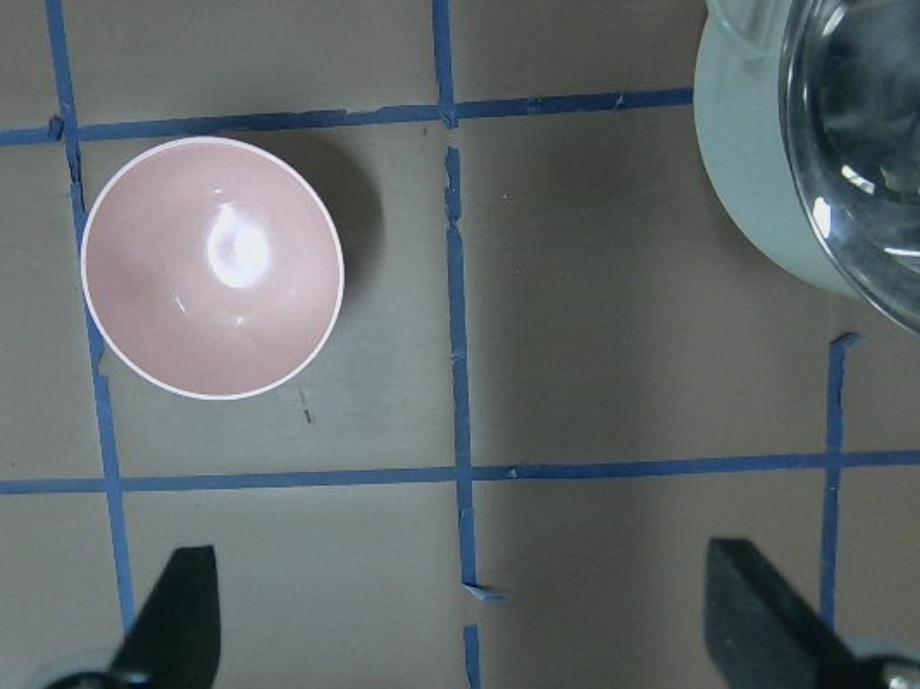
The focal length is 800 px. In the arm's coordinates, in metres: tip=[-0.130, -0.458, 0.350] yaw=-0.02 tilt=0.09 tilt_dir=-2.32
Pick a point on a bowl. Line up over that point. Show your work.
Bowl: pixel (211, 254)
Going straight down, the gripper lands at: (445, 274)
Offset right in the image ≈ -0.149 m
Offset up in the image ≈ 0.015 m
Image right, in the arm's axes = (cos(yaw), sin(yaw)) = (cos(-0.02), sin(-0.02)) = (1.000, -0.020)
Image up, in the arm's axes = (-sin(yaw), cos(yaw)) = (0.020, 1.000)
Move = offset right * image right + offset up * image up = -0.149 * (1.000, -0.020) + 0.015 * (0.020, 1.000) = (-0.149, 0.018) m
Goal = tip + move = (-0.130, -0.458) + (-0.149, 0.018) = (-0.279, -0.440) m
Length of the move = sqrt((-0.149)^2 + 0.018^2) = 0.150 m
Already lined up (within 0.02 m)? 0.150 >= 0.02, so no
